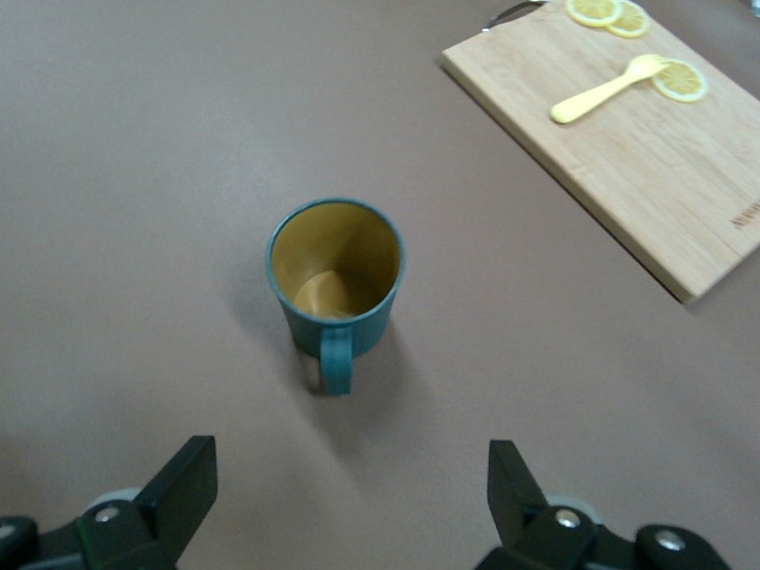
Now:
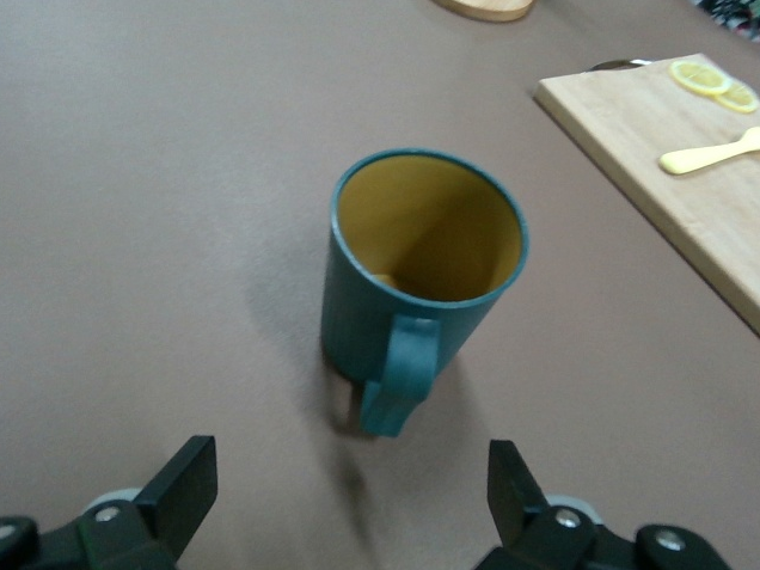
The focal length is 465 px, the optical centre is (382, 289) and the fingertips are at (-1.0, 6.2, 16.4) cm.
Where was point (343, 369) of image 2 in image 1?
[310, 351]
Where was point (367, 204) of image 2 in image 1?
[298, 238]
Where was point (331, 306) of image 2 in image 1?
[286, 318]
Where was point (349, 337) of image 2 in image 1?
[304, 335]
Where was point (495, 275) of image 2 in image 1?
[393, 275]
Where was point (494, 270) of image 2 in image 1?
[393, 270]
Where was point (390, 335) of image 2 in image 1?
[320, 343]
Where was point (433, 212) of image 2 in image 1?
[347, 231]
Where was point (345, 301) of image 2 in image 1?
[292, 319]
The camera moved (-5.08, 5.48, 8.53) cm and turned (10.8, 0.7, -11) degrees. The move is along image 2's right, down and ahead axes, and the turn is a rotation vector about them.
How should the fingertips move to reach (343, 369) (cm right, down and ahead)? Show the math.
Match in image 1: (310, 351)
Lens distortion: small
Corrected for the turn = (310, 351) rotated by (-10.8, -0.7, 11) degrees = (281, 427)
Shift in x = 281 − 343 = -62 px
Pixels from centre = 281 − 382 = -101 px
Depth = (focal length × move right − pixels from centre × move ahead) ÷ shift = (465 × (-5.08) − (-101) × 8.53) ÷ (-62) = (-2362.2 − (-861.53)) ÷ (-62) = -1500.67 ÷ (-62) = 24.2 cm
Right of the camera = (x − centre x) × depth ÷ focal length = (343 − 382) × 24.2 ÷ 465 = -2.0 cm
Down from the camera = (y − centre y) × depth ÷ focal length = (369 − 289) × 24.2 ÷ 465 = 4.2 cm
From the fingertips = (right, down, depth) − fingertips = (-2.0, 4.2, 24.2) − (-1.0, 6.2, 16.4) = (-1.0, -2.0, 7.8) cm
If I closed now, would that point be between the fingertips? no
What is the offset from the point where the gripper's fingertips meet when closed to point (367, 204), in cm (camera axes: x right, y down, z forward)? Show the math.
Match in image 1: (298, 238)
Lens distortion: small
Corrected for the turn = (298, 238) rotated by (-10.8, -0.7, 11) degrees = (296, 310)
Shift in y = 310 − 204 = 106 px
Pixels from centre = 310 − 289 = 21 px
Depth = (focal length × move down − pixels from centre × move ahead) ÷ shift = (465 × 5.48 − 21 × 8.53) ÷ 106 = (2548.2 − 179.13) ÷ 106 = 2369.07 ÷ 106 = 22.3 cm
Right of the camera = (x − centre x) × depth ÷ focal length = (367 − 382) × 22.3 ÷ 465 = -0.7 cm
Down from the camera = (y − centre y) × depth ÷ focal length = (204 − 289) × 22.3 ÷ 465 = -4.1 cm
From the fingertips = (right, down, depth) − fingertips = (-0.7, -4.1, 22.3) − (-1.0, 6.2, 16.4) = (0.3, -10.3, 5.9) cm
If I closed now, would that point be between the fingertips? no
